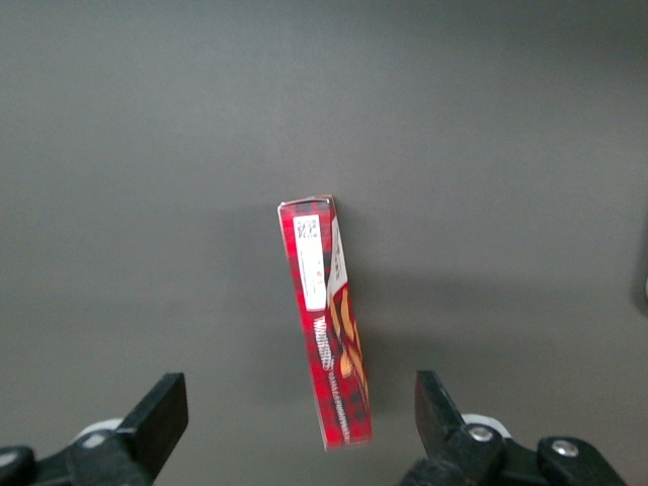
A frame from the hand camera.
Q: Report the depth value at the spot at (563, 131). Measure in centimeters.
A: 37.3 cm
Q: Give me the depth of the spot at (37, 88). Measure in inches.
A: 14.8 in
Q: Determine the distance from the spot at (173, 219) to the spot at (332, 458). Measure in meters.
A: 0.307 m
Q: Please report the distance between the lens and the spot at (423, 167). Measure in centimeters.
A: 38.4 cm
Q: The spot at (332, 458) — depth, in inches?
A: 16.9 in
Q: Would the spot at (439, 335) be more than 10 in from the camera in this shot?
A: yes
